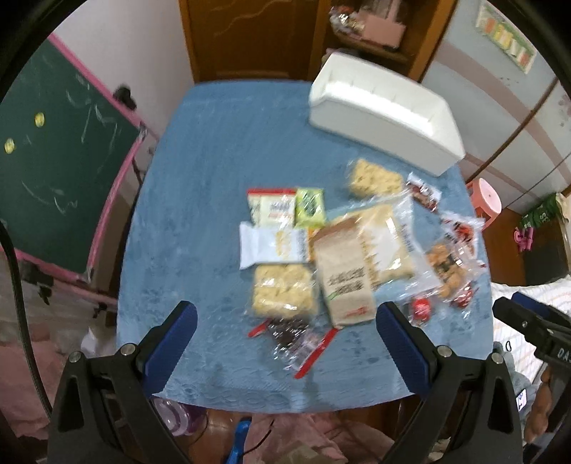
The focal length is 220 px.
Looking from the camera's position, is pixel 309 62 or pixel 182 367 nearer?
pixel 182 367

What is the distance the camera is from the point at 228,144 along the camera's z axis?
39.0 cm

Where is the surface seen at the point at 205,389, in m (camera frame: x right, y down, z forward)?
(-0.113, 0.215, 0.248)

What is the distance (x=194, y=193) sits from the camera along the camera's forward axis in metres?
0.350

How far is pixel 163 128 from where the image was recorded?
1.079 meters

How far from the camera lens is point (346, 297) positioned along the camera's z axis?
283 millimetres

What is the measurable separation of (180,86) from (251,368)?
161.5 cm

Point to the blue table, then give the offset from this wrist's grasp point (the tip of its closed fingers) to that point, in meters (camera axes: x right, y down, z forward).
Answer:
[200, 186], offset (-0.147, -0.130, 0.225)

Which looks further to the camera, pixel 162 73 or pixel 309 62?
pixel 309 62

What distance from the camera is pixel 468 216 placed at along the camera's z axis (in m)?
0.368

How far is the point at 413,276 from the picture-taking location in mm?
277

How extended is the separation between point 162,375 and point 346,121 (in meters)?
0.449

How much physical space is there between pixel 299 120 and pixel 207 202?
0.878 feet

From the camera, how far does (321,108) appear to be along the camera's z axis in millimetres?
362

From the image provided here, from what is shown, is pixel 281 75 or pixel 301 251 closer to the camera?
pixel 301 251

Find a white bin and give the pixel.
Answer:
(385, 114)

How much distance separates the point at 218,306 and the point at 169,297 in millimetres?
81

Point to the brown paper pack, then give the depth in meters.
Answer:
(344, 276), 0.286 meters

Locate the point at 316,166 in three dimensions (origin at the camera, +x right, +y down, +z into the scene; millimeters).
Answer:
(57, -134, 380)

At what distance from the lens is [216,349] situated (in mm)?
270
